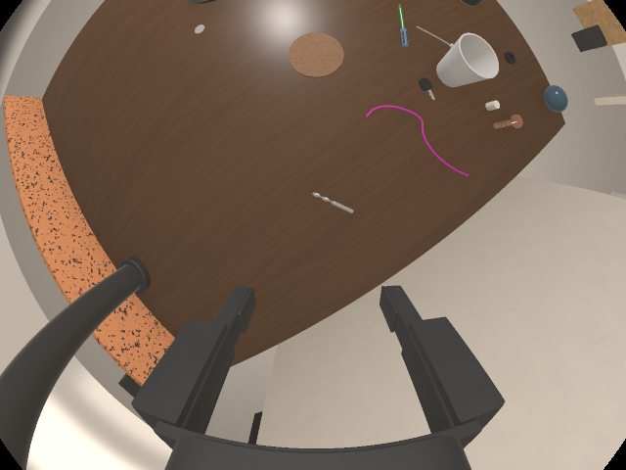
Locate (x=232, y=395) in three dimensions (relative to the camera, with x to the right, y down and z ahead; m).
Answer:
(-0.682, 1.352, 1.558)

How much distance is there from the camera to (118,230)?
0.406 metres

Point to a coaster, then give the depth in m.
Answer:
(316, 55), 0.305 m

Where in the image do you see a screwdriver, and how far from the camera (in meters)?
[403, 30], 0.274 meters

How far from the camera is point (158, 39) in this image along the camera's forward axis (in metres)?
0.285

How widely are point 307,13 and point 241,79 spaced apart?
7.01 inches

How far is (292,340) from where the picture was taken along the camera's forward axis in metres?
0.847

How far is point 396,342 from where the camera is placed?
0.524m

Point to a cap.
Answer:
(492, 105)

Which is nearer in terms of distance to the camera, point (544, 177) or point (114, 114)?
point (114, 114)

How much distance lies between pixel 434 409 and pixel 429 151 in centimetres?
38.8

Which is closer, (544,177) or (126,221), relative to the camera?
(126,221)

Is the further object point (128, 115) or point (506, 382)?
point (128, 115)

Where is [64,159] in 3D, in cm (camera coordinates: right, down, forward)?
(-69.7, -21.2, 35.3)

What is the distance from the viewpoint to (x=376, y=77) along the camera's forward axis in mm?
317

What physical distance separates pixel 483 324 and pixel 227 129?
634 millimetres

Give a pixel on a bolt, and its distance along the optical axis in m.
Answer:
(514, 121), 0.301 m

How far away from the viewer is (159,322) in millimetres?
474

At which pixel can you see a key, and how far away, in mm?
[426, 86], 313 mm

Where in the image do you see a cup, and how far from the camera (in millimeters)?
(475, 57), 240 millimeters

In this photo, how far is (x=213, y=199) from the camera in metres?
0.384

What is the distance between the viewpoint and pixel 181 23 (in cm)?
27.6

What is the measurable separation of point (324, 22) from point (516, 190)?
32.04 inches
